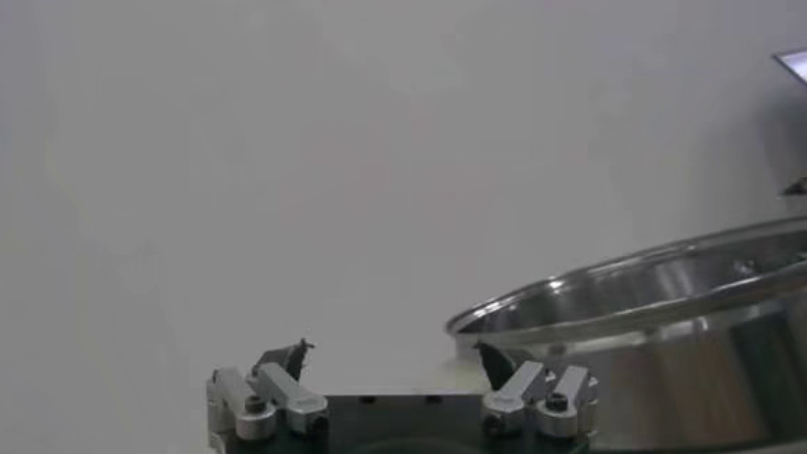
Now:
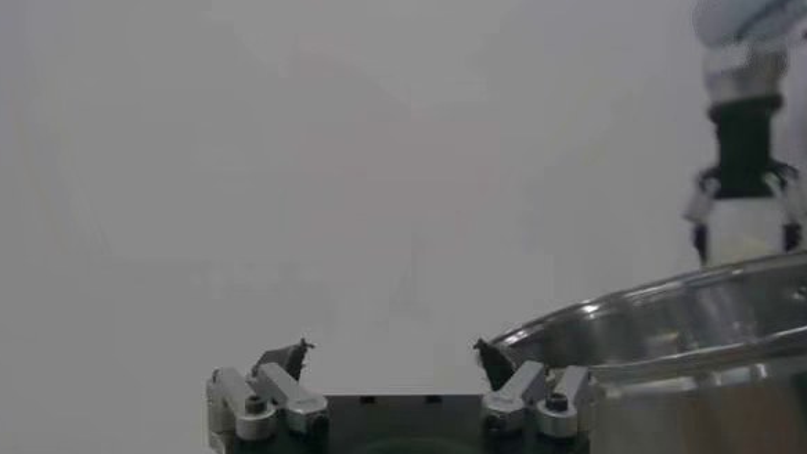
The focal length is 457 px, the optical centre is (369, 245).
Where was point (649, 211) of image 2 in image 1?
[615, 195]
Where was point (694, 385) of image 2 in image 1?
[643, 339]
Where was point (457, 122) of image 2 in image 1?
[431, 104]
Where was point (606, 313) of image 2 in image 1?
[571, 288]
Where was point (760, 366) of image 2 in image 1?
[702, 319]
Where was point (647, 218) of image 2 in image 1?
[612, 201]
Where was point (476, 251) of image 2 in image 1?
[448, 232]
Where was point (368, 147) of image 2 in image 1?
[342, 127]
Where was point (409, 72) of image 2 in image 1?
[383, 53]
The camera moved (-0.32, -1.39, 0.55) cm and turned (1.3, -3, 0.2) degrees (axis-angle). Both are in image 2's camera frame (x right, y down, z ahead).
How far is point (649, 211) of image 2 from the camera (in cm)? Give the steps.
Match in image 1: (615, 195)
Lens distortion: small
With the camera's turn undone = (615, 195) rotated by (-1.3, 3, -0.2) degrees = (646, 203)
Disparity in y = 203 - 211 = -8 px, too small to triangulate
Depth ~ 74.7 cm
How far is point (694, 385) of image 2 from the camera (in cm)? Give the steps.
Match in image 1: (643, 339)
Lens distortion: small
With the camera's turn undone = (643, 339) rotated by (-1.3, 3, -0.2) degrees = (678, 352)
Disparity in y = 352 - 385 = -33 px
Pixels from centre = 352 - 245 = 107 px
Depth = (focal length * move down - pixels from centre * move ahead) / disparity = (457 * (-1.39) - 107 * 0.55) / (-33) = (-635.23 - 58.85) / (-33) = -694.08 / (-33) = 21.0 cm
